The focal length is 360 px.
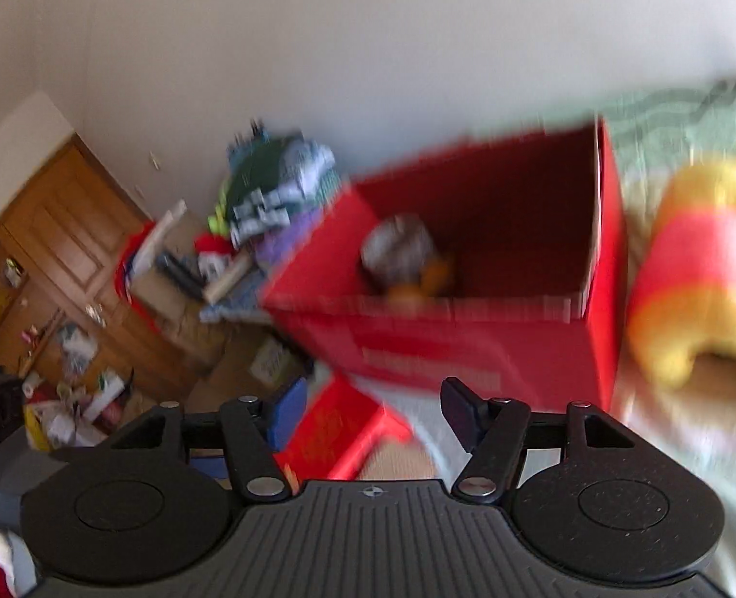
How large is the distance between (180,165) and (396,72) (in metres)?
1.18

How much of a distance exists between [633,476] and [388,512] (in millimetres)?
48

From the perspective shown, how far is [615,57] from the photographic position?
38.7 cm

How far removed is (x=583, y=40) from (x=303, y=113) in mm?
701

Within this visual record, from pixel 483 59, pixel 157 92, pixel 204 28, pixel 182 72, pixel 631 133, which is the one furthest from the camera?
pixel 157 92

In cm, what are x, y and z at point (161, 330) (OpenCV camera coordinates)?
(-80.4, 12.6, 123.6)

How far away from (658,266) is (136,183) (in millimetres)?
2425

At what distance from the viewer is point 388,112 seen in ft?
2.43

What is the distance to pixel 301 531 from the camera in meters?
0.05

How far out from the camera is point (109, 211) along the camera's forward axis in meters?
1.98

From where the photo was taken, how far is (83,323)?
1.87 metres

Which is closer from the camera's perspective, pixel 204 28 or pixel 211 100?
pixel 204 28

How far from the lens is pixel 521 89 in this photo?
542 mm

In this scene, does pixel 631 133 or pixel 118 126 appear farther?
pixel 118 126

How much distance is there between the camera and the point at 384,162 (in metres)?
0.88

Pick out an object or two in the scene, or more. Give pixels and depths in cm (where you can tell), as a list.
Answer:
- orange gourd (426, 280): 35.9 cm
- wooden door (54, 251)

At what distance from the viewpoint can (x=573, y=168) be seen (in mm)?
255

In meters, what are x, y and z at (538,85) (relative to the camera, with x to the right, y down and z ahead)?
(0.308, -0.387, 0.517)
